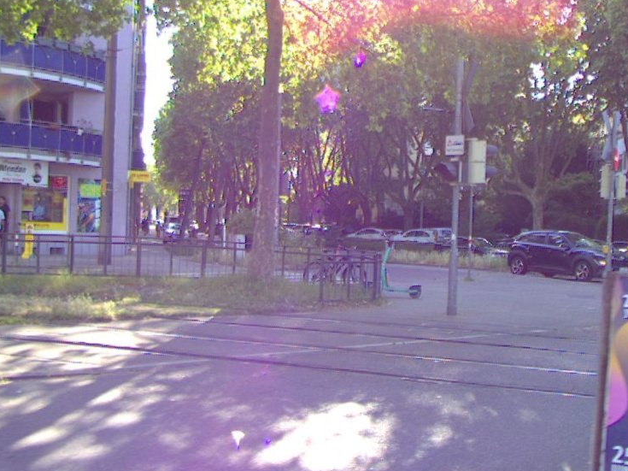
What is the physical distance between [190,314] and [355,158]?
60910mm

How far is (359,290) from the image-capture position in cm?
1641

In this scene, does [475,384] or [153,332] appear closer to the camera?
[475,384]

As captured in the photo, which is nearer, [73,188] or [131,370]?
[131,370]

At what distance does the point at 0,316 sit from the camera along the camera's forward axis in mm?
11744

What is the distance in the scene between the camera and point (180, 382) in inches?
303

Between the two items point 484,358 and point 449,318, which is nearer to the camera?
point 484,358

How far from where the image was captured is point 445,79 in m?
17.0

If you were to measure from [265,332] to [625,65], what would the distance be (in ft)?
92.5

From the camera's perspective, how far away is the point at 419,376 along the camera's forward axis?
8.52m

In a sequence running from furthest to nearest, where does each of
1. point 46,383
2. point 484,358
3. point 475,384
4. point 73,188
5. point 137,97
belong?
point 137,97 > point 73,188 > point 484,358 > point 475,384 > point 46,383

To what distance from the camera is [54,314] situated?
12330mm

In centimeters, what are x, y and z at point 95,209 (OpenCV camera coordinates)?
(-845, -96, 3237)

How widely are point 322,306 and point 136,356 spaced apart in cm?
605

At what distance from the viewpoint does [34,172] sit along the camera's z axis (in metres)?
30.0

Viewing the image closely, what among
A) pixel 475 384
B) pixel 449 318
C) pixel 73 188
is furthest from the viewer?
pixel 73 188

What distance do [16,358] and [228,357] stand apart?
2218 mm

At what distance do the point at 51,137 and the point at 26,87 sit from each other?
3074mm

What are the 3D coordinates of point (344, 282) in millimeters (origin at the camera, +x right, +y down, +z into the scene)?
(609, 907, 16916)

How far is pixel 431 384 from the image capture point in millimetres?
8168

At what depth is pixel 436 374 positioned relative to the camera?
862 centimetres

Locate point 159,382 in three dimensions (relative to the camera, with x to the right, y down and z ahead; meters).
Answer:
(-1.43, 1.30, 7.71)

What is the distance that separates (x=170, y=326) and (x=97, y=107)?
2228 cm
